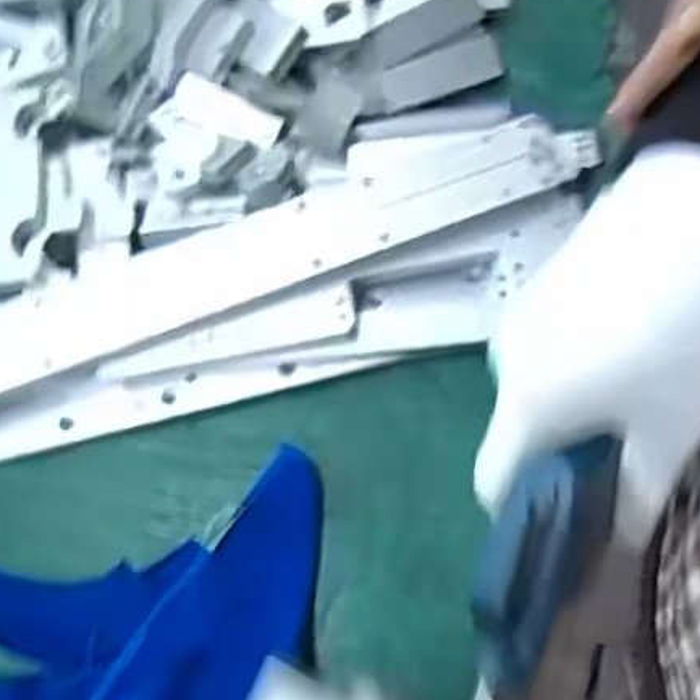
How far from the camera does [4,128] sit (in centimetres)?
60.5

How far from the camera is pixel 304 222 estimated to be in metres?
0.56

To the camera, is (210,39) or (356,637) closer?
(356,637)

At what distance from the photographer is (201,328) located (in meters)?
0.55

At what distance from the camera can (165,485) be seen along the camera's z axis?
555mm

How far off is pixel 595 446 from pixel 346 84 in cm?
39.4

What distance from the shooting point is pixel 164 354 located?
1.797 ft

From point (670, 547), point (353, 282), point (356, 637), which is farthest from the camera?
point (353, 282)

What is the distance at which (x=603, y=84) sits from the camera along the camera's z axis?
621 mm

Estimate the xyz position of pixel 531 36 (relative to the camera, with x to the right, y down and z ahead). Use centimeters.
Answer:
(11.7, -20.0, 63.6)

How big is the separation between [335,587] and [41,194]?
0.28 meters

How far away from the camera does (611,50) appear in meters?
0.63

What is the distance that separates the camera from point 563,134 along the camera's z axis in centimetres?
60.1

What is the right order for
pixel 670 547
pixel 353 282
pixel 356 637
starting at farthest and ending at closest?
pixel 353 282
pixel 356 637
pixel 670 547

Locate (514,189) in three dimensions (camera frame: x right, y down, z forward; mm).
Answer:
(95, -90, 556)

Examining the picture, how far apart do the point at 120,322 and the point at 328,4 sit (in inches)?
9.16

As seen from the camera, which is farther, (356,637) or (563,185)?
(563,185)

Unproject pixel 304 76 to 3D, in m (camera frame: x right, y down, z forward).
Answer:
(-0.026, -0.162, 0.604)

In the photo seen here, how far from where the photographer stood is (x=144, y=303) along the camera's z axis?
0.56 metres

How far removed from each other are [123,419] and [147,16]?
23.7 centimetres

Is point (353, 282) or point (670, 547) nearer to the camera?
point (670, 547)

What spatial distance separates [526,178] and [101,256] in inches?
9.76

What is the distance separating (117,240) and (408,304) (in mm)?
173
